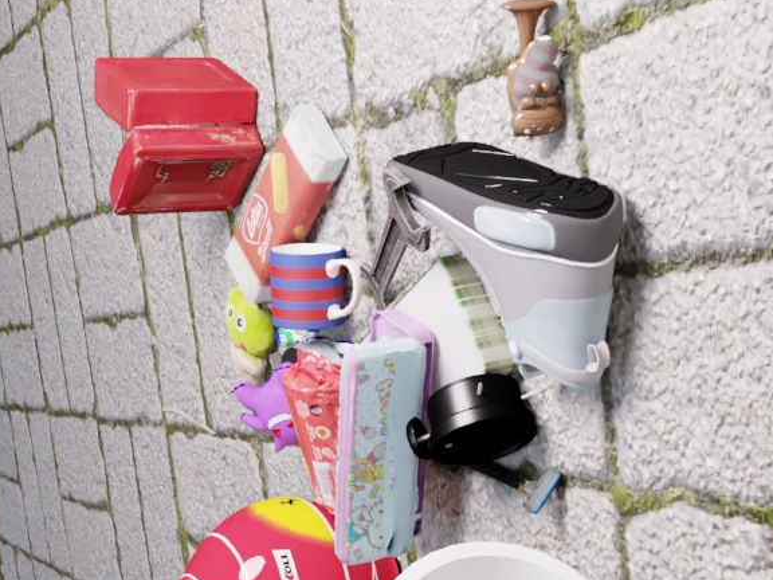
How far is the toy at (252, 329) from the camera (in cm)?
144.0
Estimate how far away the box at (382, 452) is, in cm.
107.8
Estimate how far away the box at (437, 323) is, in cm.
109.4
